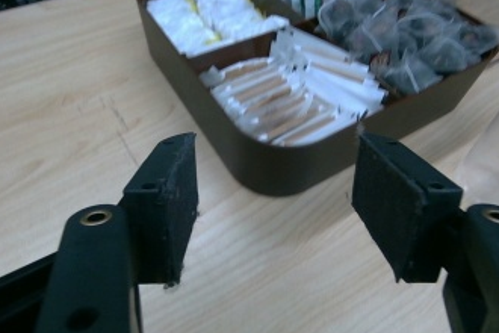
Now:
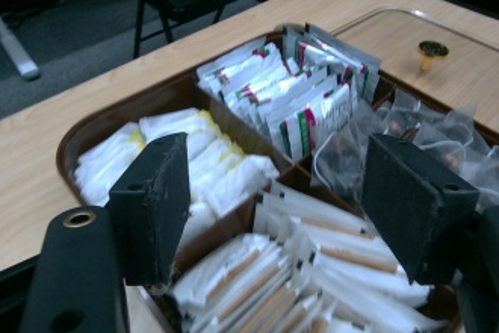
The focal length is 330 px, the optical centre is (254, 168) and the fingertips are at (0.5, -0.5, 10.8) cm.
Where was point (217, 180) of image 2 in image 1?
[246, 29]
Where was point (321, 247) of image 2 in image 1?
[312, 61]
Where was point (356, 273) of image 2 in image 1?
[333, 78]
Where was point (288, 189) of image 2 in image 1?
[296, 30]
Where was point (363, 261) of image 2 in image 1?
[341, 72]
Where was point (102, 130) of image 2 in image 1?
out of view
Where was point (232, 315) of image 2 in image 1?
[241, 85]
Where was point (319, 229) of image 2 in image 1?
[314, 54]
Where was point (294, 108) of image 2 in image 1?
out of view
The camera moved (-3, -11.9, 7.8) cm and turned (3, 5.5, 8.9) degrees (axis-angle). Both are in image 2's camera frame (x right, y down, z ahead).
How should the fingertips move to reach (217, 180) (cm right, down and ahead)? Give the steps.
In image 1: (246, 29)
Lens distortion: small
With the camera's turn undone = (246, 29) rotated by (-3, -5.5, -8.9) degrees = (195, 53)
Disparity in y = 53 - 180 = -127 px
Pixels from centre = 53 - 168 = -115 px
Depth = (focal length · move down - pixels from centre · move ahead) / disparity = (330 · (-11.9) - (-115) · 7.8) / (-127) = (-3927 - (-897)) / (-127) = -3030 / (-127) = 23.9 cm
Right of the camera = (x - centre x) · depth / focal length = (217 - 254) · 23.9 / 330 = -2.7 cm
Down from the camera = (y - centre y) · depth / focal length = (180 - 168) · 23.9 / 330 = 0.9 cm
From the fingertips = (right, down, depth) - fingertips = (-2.7, 0.9, 23.9) - (0.5, -0.5, 10.8) = (-3.2, 1.4, 13.1) cm
If I closed now, would that point be between the fingertips? no
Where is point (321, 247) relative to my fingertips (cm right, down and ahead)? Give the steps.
In image 1: (312, 61)
Lens distortion: small
With the camera's turn undone = (312, 61) rotated by (-3, -5.5, -8.9) degrees = (264, 76)
Disparity in y = 76 - 247 = -171 px
Pixels from centre = 76 - 168 = -92 px
Depth = (focal length · move down - pixels from centre · move ahead) / disparity = (330 · (-11.9) - (-92) · 7.8) / (-171) = (-3927 - (-717.6)) / (-171) = -3209.4 / (-171) = 18.8 cm
Right of the camera = (x - centre x) · depth / focal length = (321 - 254) · 18.8 / 330 = 3.8 cm
Down from the camera = (y - centre y) · depth / focal length = (247 - 168) · 18.8 / 330 = 4.5 cm
From the fingertips = (right, down, depth) - fingertips = (3.8, 4.5, 18.8) - (0.5, -0.5, 10.8) = (3.3, 5.0, 8.0) cm
If I closed now, would that point be between the fingertips? no
